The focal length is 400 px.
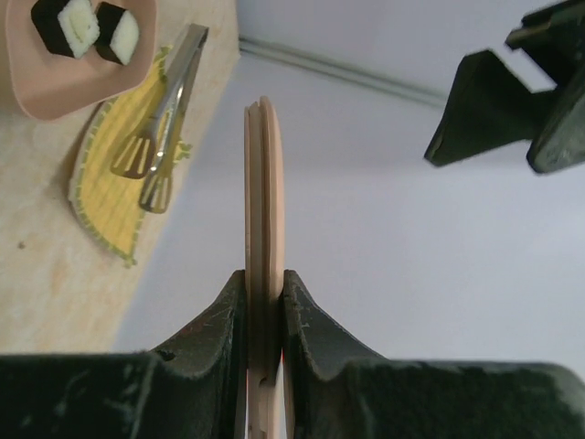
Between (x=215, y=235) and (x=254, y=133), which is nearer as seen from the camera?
(x=254, y=133)

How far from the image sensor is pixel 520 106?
9.94 inches

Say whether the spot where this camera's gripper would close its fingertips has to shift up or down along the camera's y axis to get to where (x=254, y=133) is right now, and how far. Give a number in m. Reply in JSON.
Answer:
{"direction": "up", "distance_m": 0.047}

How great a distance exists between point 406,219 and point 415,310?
17.4 cm

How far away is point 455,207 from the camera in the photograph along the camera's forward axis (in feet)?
2.58

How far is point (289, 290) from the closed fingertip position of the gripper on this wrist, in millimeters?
34

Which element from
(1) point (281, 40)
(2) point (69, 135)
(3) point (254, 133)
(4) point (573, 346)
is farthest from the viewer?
(1) point (281, 40)

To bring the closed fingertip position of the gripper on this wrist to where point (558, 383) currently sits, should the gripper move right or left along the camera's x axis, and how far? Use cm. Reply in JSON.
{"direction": "right", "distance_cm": 3.1}

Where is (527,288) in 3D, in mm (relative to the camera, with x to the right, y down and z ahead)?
(433, 127, 739)

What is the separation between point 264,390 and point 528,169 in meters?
0.88

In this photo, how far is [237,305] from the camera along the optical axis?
102mm

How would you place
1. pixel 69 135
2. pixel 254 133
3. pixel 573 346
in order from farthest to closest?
pixel 573 346
pixel 69 135
pixel 254 133

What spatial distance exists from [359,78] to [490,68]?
65.3 cm

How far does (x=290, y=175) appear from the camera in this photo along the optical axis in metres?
0.79

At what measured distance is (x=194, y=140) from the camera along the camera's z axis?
74.2 centimetres

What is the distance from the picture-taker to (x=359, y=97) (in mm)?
860

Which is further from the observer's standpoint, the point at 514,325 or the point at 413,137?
the point at 413,137

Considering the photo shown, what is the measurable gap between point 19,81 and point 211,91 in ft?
1.56

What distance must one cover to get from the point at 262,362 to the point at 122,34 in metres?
0.36

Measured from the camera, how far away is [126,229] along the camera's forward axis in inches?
21.30

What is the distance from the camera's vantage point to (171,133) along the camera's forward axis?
1.792 feet

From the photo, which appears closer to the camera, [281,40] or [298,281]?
[298,281]

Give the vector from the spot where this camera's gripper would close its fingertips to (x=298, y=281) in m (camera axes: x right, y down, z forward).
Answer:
(0.012, -0.002, -0.022)

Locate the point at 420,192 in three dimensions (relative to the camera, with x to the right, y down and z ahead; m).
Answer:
(0.254, -0.053, 0.794)

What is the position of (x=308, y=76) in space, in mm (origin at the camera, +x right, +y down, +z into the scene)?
(34, -313, 866)

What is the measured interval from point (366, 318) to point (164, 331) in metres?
0.35

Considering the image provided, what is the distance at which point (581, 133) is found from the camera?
0.18 m
